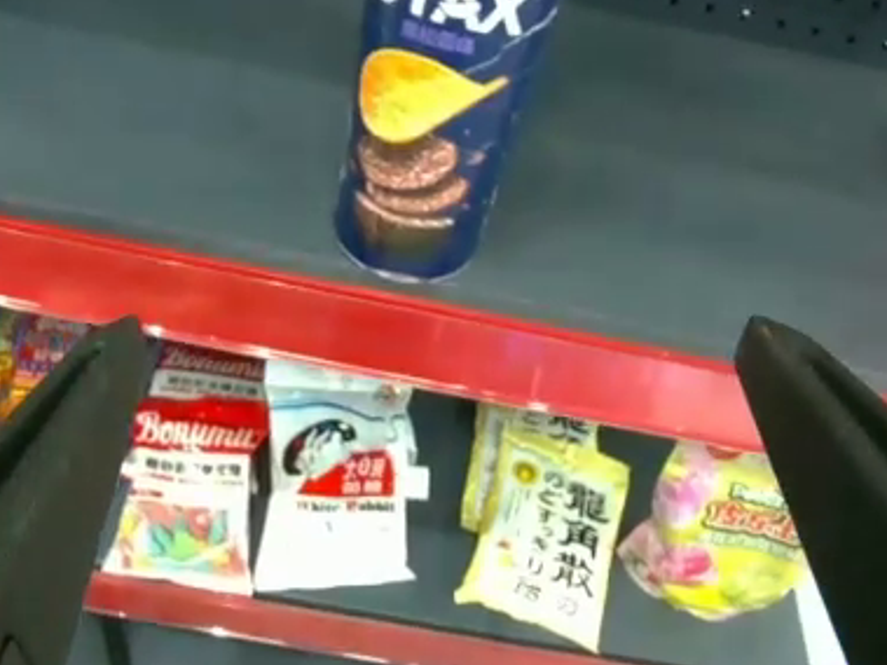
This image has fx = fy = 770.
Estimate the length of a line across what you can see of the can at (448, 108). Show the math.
Real size: about 5.7 cm
Endpoints: (355, 96), (515, 118)
Size in pixels = sqrt((515 - 355)^2 + (118 - 96)^2) = 162 px
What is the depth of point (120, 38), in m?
0.424
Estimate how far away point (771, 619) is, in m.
0.727
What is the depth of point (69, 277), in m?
0.339
